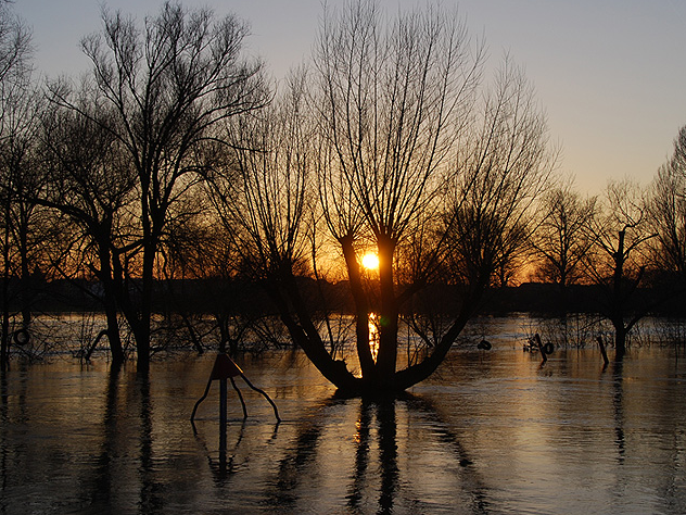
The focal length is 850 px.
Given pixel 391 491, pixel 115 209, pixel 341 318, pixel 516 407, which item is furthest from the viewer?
pixel 341 318

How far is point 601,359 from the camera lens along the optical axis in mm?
34753

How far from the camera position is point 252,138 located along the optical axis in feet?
67.1

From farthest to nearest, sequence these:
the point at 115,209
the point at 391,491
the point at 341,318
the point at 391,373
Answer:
the point at 341,318
the point at 115,209
the point at 391,373
the point at 391,491

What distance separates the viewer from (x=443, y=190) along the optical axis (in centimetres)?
1899

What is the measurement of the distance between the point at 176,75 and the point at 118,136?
2.74 meters

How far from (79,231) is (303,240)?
36.0 ft

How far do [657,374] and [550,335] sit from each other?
87.4ft

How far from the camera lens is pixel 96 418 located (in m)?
15.0

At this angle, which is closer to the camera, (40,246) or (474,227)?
(474,227)

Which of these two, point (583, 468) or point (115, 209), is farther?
point (115, 209)

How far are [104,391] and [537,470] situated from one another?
13370 mm

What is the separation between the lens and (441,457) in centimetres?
1082

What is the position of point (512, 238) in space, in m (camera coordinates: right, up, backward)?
(3.93, 0.44, -19.51)

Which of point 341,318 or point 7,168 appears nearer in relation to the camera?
point 7,168

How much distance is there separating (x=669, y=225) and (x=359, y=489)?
168 feet

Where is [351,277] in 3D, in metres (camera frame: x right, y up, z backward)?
(0.19, -0.46, -19.32)

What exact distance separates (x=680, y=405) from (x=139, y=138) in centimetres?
1886

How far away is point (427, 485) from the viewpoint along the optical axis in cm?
908

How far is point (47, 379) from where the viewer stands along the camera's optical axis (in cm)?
2434

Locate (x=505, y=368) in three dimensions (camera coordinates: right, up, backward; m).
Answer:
(5.62, -3.85, -29.14)

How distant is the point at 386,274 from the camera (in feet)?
62.1

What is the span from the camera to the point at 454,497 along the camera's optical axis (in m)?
8.45
